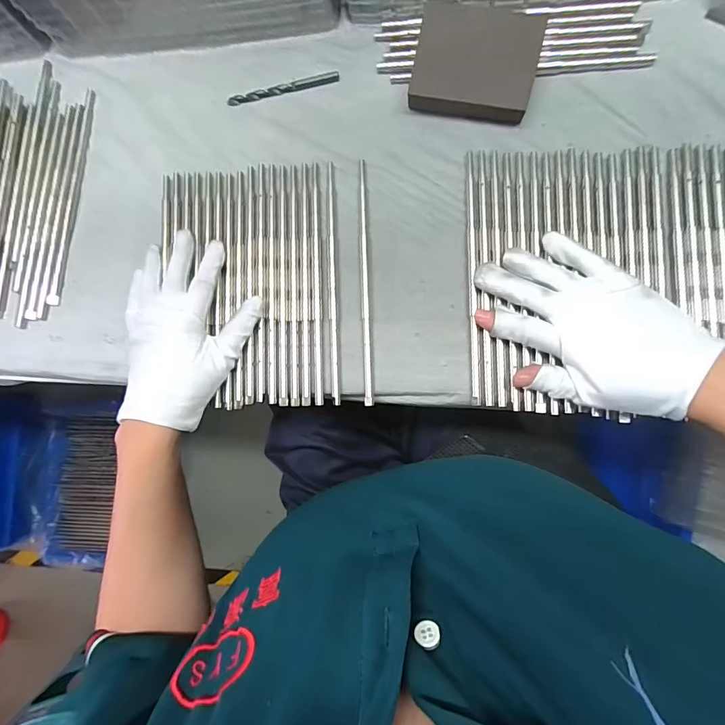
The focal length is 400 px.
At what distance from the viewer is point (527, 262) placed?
31.0cm

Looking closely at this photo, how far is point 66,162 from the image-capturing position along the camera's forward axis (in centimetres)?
38.6

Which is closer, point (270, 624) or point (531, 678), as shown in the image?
point (531, 678)

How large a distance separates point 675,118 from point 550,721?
1.358 ft

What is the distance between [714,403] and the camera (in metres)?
0.250

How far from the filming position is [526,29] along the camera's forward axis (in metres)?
0.309

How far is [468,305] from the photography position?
33.1 centimetres

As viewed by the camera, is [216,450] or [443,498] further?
[216,450]

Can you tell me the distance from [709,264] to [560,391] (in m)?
0.152

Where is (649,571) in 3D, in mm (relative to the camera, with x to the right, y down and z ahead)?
(125, 91, 174)

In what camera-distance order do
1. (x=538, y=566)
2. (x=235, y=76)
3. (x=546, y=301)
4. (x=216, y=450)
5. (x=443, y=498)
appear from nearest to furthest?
1. (x=538, y=566)
2. (x=443, y=498)
3. (x=546, y=301)
4. (x=235, y=76)
5. (x=216, y=450)

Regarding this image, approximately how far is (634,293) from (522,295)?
7.6cm

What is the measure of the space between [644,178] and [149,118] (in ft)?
1.450

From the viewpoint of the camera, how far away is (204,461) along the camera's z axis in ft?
3.591

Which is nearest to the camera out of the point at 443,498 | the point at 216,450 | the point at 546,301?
the point at 443,498

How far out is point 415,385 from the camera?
0.335 metres

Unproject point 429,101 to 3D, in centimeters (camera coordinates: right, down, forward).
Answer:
(5.7, -22.2, 34.0)

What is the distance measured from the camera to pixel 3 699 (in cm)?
119.7

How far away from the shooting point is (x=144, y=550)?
312mm

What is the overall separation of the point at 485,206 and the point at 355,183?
4.50 inches

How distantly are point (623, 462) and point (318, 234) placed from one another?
758 mm

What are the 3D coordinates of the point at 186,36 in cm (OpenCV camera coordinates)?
(-16.5, -30.4, 37.4)

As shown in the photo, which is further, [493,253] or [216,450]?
[216,450]
